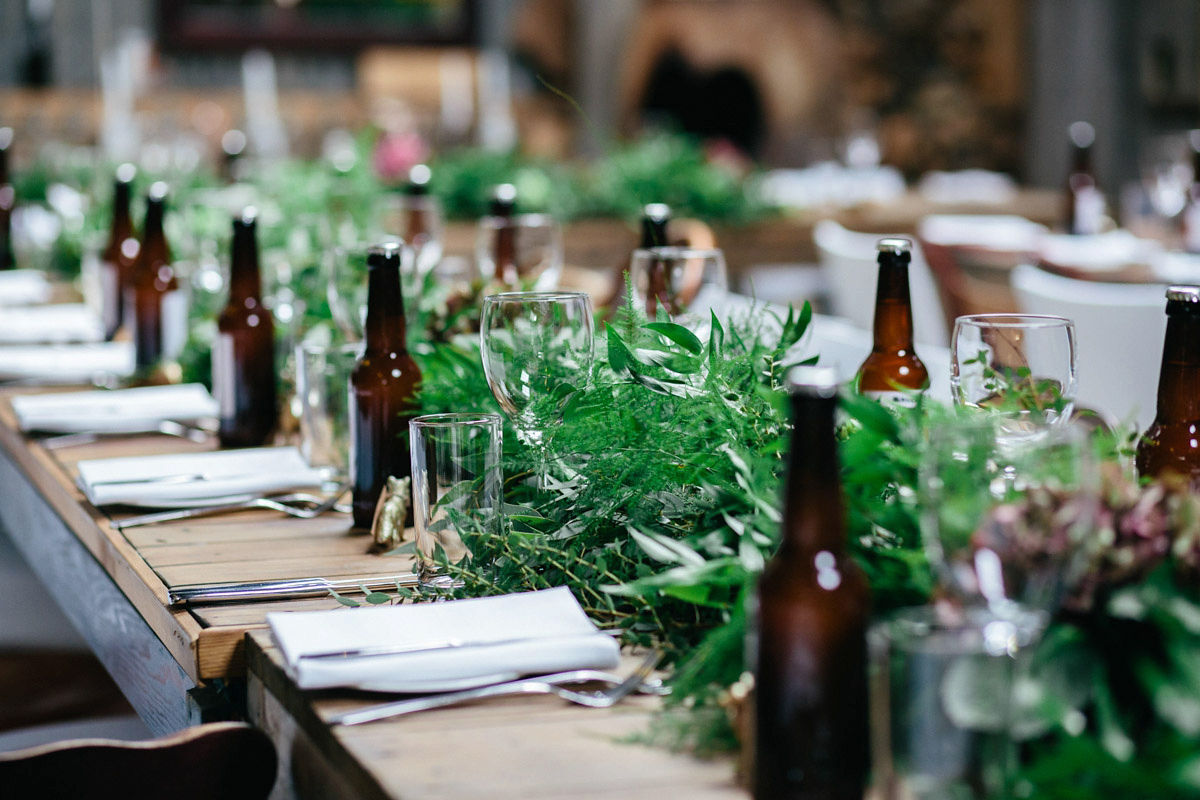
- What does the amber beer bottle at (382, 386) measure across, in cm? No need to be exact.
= 5
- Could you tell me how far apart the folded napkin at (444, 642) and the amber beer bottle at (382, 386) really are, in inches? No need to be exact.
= 17
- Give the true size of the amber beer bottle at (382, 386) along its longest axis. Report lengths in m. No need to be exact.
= 0.22
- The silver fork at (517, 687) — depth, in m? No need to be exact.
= 1.32
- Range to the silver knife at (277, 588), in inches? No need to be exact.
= 61
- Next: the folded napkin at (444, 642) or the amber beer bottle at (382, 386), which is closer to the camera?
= folded napkin
